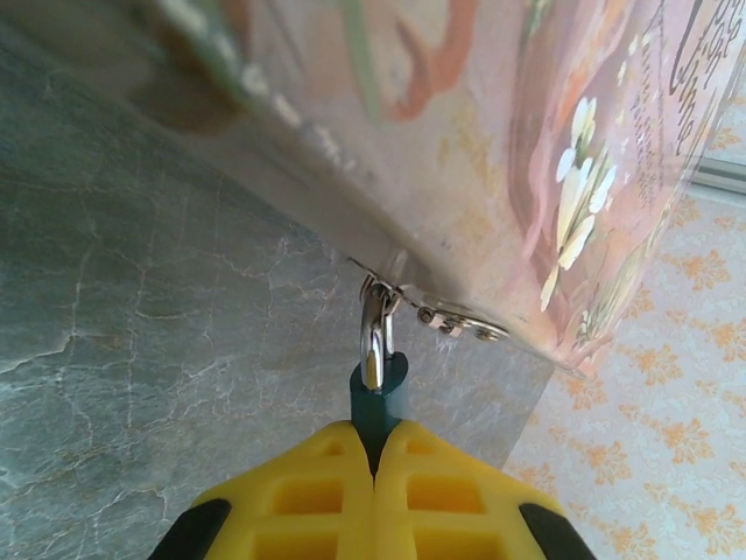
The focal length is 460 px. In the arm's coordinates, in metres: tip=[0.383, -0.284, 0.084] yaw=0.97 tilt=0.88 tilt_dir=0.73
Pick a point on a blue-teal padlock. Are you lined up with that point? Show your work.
Blue-teal padlock: pixel (377, 392)
Where the gripper would land, going straight down: (189, 313)
Error right in the image ≈ 0.006 m
Error up in the image ≈ 0.010 m (measured parallel to the ground, though from here the point appears below the landing spot)
Image right, in the arm's axes = (cos(yaw), sin(yaw)) = (cos(0.97), sin(0.97)) = (0.565, 0.825)
Image up, in the arm's axes = (-sin(yaw), cos(yaw)) = (-0.825, 0.565)
Move = error right · image right + error up · image up = 0.006 · (0.565, 0.825) + 0.010 · (-0.825, 0.565) = (-0.005, 0.011) m
Goal = tip + move = (0.383, -0.284) + (-0.005, 0.011) = (0.378, -0.273) m
Length of the move = √((-0.005)² + 0.011²) = 0.012 m
Lined up (within 0.02 m)? 0.012 < 0.02, so yes
